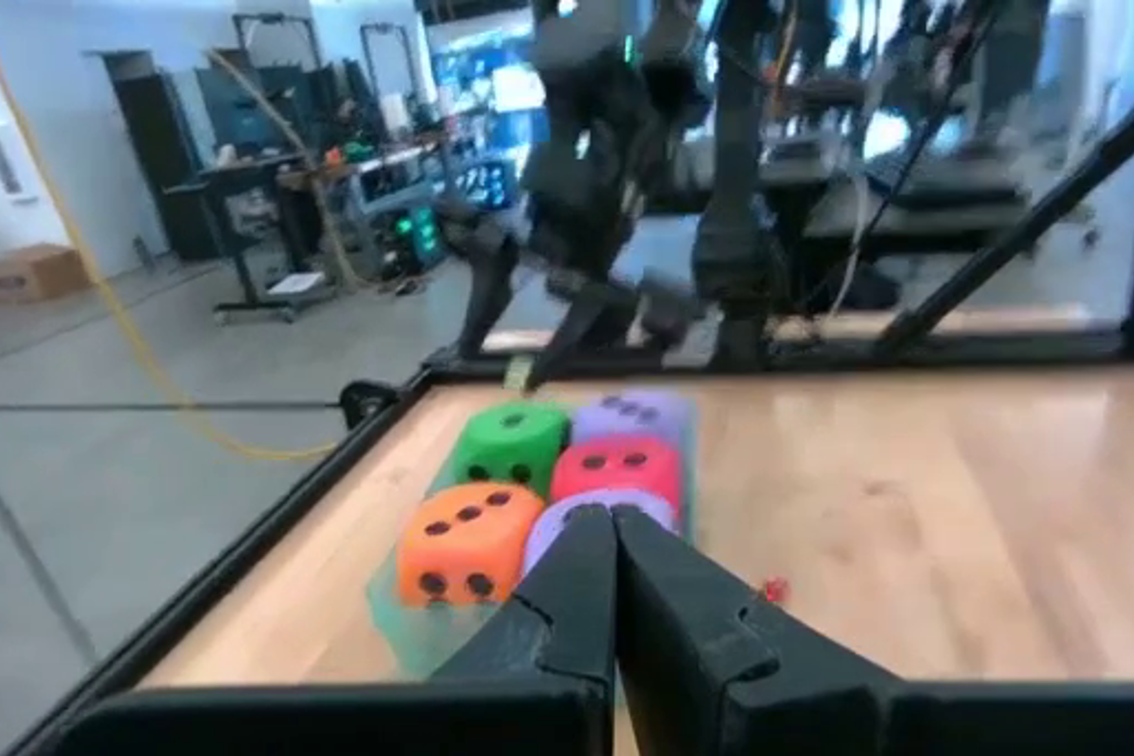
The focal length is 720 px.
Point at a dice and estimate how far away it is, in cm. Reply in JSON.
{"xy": [471, 527], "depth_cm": 41.9}
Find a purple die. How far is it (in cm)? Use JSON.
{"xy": [642, 412], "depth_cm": 53.3}
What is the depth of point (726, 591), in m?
0.08
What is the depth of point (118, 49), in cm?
530.7
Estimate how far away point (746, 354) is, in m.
0.75
